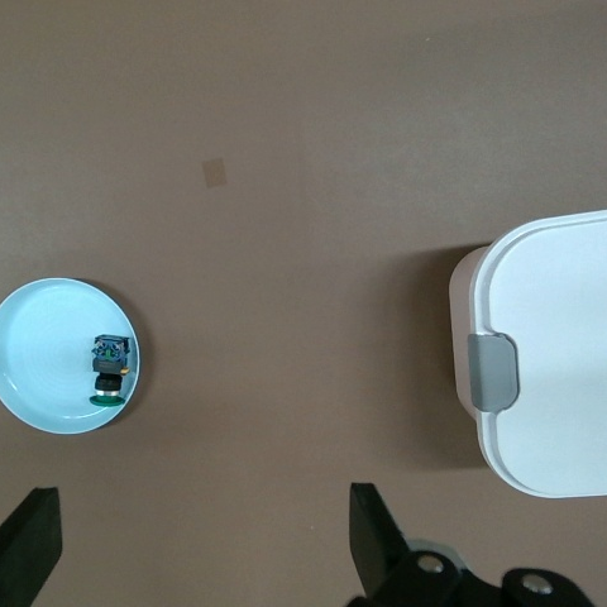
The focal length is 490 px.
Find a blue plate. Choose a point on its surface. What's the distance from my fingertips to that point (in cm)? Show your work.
Where the fingertips would meet: pixel (208, 494), depth ≈ 16.4 cm
Blue plate: pixel (41, 347), depth ≈ 58.3 cm
Forward = object depth − fingertip depth = 58.3 − 16.4 = 41.9 cm
Right of the fingertips ≈ -22.6 cm
Down from the fingertips ≈ -1.7 cm
Total distance = √(forward² + right² + down²) = √(41.9² + (-22.6)² + (-1.7)²) = 47.6 cm
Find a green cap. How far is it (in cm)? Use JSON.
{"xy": [106, 401], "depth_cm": 55.0}
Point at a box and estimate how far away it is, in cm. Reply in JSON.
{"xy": [564, 353], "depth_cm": 39.1}
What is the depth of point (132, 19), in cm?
53.1
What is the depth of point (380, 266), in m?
0.544
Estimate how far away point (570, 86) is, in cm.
50.7
